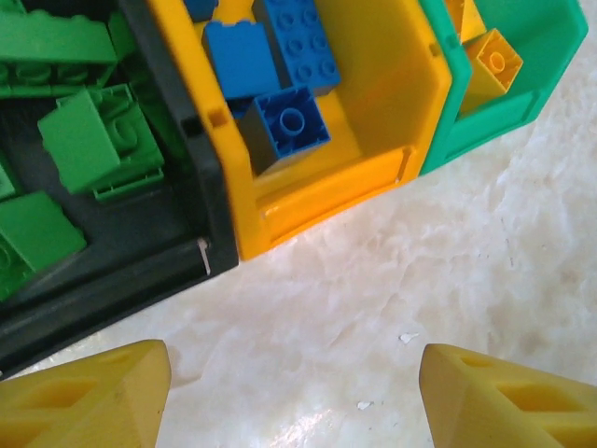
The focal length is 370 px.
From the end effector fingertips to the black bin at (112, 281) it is 0.092 m.
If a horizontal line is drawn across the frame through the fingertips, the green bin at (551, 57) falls above it.
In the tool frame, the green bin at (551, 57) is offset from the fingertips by 0.166 m right, 0.067 m up and 0.192 m forward.
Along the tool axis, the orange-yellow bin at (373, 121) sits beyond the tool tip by 0.159 m.
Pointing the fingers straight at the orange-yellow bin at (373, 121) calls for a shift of 0.047 m right and 0.032 m up.
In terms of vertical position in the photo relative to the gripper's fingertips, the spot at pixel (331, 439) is further down.
